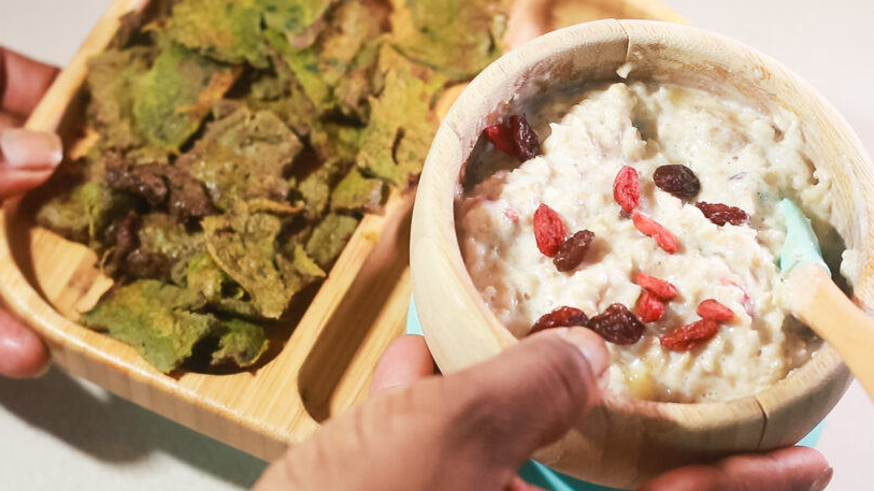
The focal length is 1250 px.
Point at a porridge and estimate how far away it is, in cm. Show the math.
Location: (648, 235)
Edge pixels: (471, 165), (850, 278)
Size in pixels = √((850 - 471)² + (278 - 165)²) = 395 px
Actual size ≈ 10.0 cm
Distance from the camera = focal length × actual size / size in pixels = 1250 × 10.0 / 395 = 31.6 cm
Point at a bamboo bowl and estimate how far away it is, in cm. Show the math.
Location: (625, 419)
Edge pixels: (539, 39), (754, 449)
Size in pixels = √((754 - 539)² + (449 - 39)²) = 463 px
Actual size ≈ 11.2 cm
Distance from the camera = focal length × actual size / size in pixels = 1250 × 11.2 / 463 = 30.2 cm
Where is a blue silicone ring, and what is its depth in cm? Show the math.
Location: (567, 481)
Edge pixels: (404, 330), (814, 446)
Size in pixels = √((814 - 404)² + (446 - 330)²) = 426 px
Actual size ≈ 11.8 cm
Distance from the camera = focal length × actual size / size in pixels = 1250 × 11.8 / 426 = 34.6 cm
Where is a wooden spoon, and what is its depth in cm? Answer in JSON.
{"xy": [865, 341], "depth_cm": 27.4}
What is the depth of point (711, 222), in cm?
31.8
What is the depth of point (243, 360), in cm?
37.3
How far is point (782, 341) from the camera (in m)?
0.30
